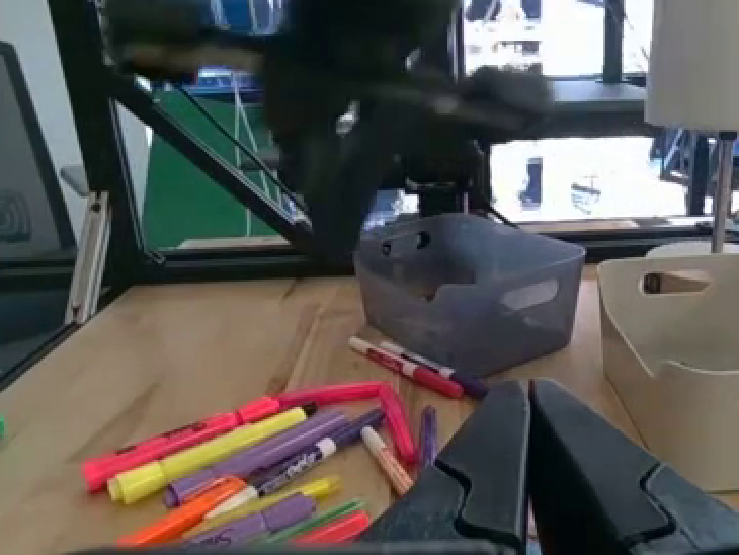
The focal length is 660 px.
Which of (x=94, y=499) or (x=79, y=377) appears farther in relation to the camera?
(x=79, y=377)

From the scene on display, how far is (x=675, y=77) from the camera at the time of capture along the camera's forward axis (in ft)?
1.734

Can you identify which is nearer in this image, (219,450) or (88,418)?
(219,450)

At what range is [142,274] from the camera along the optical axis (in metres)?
0.782

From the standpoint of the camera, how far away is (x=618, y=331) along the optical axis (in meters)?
0.426

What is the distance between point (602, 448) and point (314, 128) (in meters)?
0.215

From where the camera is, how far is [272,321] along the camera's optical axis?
2.137ft

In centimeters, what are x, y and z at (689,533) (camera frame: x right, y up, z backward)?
(2.9, -2.3, -5.5)

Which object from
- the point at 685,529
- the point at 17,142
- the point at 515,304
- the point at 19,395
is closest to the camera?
the point at 685,529

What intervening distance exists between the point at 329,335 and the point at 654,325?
28.4cm

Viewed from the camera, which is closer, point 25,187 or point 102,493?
point 102,493

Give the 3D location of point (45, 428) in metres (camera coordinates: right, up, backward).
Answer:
(-0.224, -0.106, -0.497)

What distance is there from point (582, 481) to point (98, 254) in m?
0.730

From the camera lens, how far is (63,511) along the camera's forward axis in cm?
40.1

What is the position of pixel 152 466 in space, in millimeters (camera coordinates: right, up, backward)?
(-125, -112, -406)

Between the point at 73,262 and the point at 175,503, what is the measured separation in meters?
0.498

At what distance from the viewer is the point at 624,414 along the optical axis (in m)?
0.430

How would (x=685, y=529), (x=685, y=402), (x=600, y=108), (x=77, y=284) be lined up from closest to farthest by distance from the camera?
1. (x=685, y=529)
2. (x=685, y=402)
3. (x=77, y=284)
4. (x=600, y=108)

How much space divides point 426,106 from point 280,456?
0.244 m

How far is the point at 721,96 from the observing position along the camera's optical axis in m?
0.501

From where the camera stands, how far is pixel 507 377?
49.7cm

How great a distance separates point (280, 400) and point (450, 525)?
0.429 m

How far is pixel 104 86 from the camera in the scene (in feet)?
2.353
